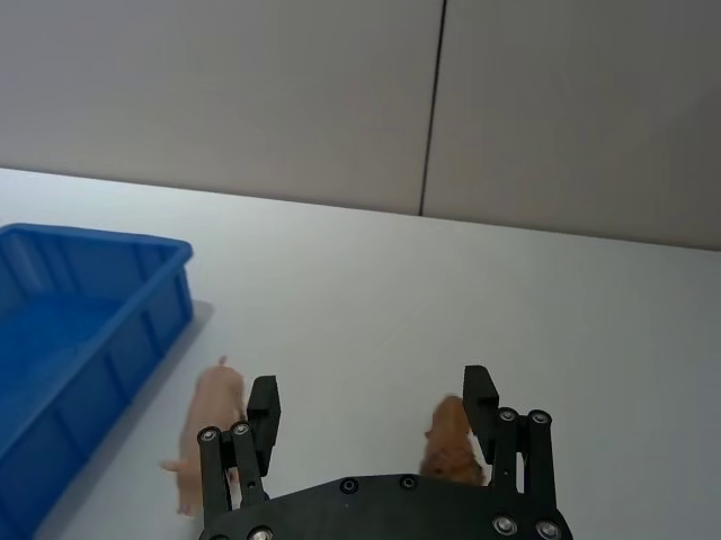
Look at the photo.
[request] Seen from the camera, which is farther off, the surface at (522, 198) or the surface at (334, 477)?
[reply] the surface at (522, 198)
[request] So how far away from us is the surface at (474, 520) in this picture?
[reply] 4.0 in
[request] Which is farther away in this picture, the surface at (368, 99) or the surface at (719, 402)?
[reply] the surface at (368, 99)
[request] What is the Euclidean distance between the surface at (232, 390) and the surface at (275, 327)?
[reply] 4.8 in
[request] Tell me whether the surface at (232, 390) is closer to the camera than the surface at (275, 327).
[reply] yes
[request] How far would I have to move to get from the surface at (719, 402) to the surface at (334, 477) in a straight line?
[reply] 11.8 in
